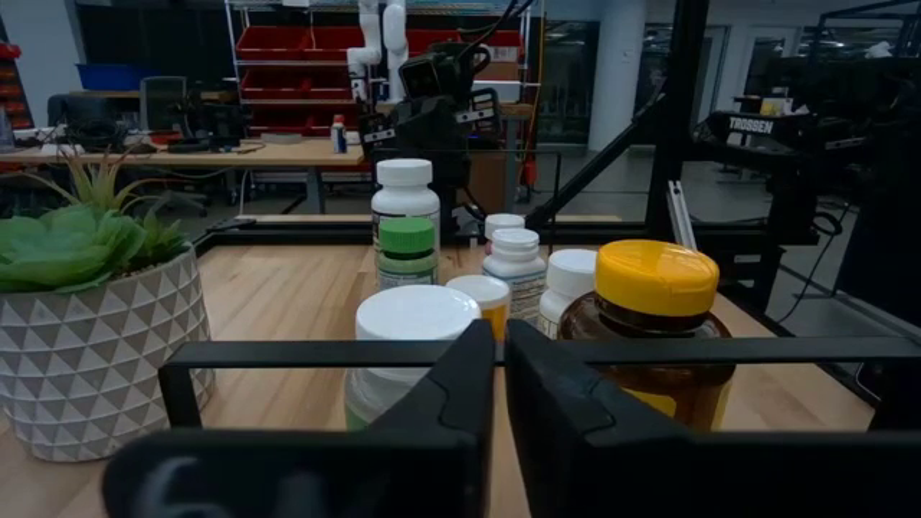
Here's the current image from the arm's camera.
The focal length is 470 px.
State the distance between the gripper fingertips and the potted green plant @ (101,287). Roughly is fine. Approximately 0.30 metres.
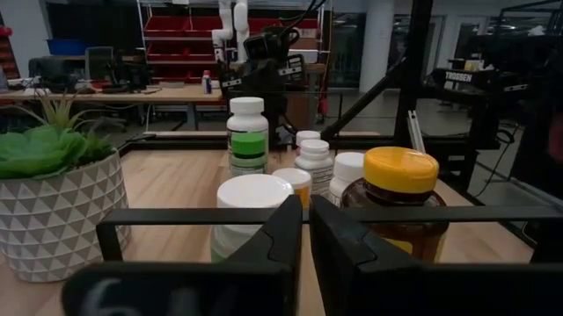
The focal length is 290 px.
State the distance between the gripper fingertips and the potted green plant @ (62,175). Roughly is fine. Approximately 0.30 metres.
